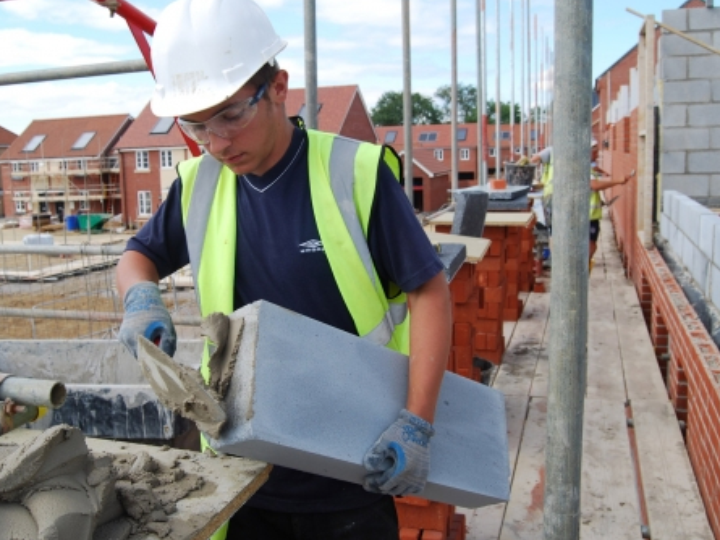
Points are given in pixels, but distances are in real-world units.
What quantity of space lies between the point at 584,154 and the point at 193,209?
1023mm

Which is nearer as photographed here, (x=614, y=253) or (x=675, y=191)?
(x=675, y=191)

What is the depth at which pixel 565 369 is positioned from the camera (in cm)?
189

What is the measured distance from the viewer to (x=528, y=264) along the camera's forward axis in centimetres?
879

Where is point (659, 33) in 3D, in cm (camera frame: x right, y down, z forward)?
(335, -266, 844)

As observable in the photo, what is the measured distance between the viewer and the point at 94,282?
2407 cm

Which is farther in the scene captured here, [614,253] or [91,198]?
[91,198]

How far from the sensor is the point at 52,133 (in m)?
44.9

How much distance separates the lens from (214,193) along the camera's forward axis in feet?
6.60

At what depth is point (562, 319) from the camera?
6.17 feet

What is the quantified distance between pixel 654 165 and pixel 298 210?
7.36 m

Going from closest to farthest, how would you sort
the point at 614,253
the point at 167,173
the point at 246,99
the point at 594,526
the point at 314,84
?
1. the point at 246,99
2. the point at 594,526
3. the point at 314,84
4. the point at 614,253
5. the point at 167,173

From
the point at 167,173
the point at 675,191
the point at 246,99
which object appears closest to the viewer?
the point at 246,99

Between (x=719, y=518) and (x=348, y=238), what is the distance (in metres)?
2.48

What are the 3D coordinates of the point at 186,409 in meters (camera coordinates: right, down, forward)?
(-0.37, 0.30, 1.57)

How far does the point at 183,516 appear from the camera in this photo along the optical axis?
1.49 meters

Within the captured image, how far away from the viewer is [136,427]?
2.53m

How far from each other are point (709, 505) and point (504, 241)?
3199 mm

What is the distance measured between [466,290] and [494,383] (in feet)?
3.26

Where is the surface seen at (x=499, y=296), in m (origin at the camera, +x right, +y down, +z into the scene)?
(1.09, 0.21, 5.91)

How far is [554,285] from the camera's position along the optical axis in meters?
1.88

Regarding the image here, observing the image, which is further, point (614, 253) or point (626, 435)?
point (614, 253)

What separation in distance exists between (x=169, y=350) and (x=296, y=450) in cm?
54
